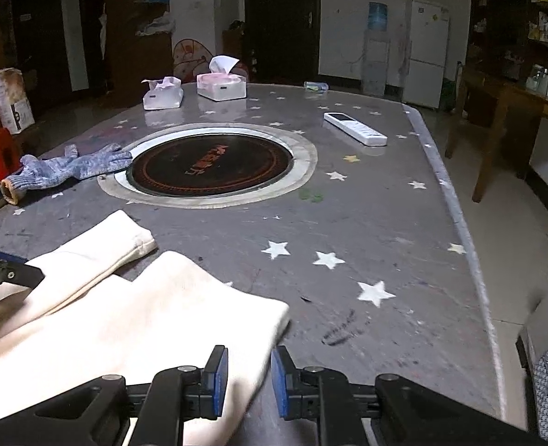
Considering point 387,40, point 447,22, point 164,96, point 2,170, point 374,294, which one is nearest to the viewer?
point 374,294

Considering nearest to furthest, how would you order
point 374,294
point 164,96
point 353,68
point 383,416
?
point 383,416 < point 374,294 < point 164,96 < point 353,68

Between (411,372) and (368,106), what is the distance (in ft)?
2.396

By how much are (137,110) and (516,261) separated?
1.754 meters

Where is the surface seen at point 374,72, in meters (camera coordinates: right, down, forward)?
(1.361, -2.041, 4.157)

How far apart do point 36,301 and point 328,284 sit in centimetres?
23.5

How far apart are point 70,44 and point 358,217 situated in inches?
203.93

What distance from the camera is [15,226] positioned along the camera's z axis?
326 millimetres

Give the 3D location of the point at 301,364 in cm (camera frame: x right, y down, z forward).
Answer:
(1.8, 8.8, 20.3)

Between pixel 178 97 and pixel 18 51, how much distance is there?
4245 mm

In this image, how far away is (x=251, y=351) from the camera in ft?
0.633

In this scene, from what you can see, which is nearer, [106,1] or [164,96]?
[164,96]

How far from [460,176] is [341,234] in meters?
2.316

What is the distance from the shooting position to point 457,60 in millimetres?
3733

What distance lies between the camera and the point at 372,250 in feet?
1.010

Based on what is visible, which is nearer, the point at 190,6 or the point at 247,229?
the point at 247,229

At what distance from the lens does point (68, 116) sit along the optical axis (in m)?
3.405

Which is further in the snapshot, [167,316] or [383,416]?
[167,316]

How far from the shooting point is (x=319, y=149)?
51.7cm

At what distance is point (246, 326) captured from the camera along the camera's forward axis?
0.204m

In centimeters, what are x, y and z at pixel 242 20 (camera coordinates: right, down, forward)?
(-37.4, -287.0, 420.3)

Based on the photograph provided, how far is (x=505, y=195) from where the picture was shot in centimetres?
204.9

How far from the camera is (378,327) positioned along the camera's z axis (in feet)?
0.757
